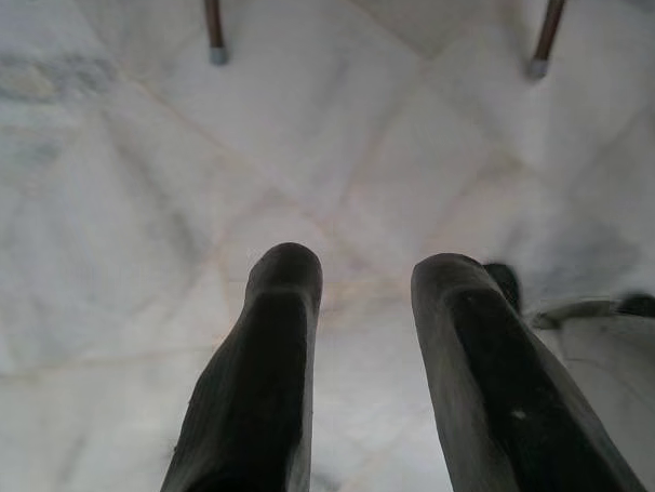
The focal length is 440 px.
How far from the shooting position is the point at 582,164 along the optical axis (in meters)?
0.598

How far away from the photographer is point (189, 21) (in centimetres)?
66.3

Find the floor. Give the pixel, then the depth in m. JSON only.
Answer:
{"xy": [117, 203], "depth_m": 0.682}

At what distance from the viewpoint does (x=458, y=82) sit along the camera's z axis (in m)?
0.616

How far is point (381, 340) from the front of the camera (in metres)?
0.634

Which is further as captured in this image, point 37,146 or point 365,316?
point 37,146

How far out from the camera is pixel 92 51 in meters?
0.685

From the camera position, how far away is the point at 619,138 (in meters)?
0.593

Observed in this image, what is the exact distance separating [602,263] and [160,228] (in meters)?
0.640

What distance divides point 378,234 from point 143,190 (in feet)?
1.193

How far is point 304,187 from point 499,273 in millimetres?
302

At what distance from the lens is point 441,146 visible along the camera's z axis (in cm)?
62.0

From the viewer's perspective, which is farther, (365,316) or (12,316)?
(12,316)

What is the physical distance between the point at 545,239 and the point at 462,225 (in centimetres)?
11.6

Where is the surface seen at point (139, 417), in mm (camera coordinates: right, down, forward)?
(-292, 268, 689)

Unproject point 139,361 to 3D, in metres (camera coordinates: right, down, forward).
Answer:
(-0.290, 0.179, 0.684)

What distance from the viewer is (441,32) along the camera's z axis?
61.9 cm
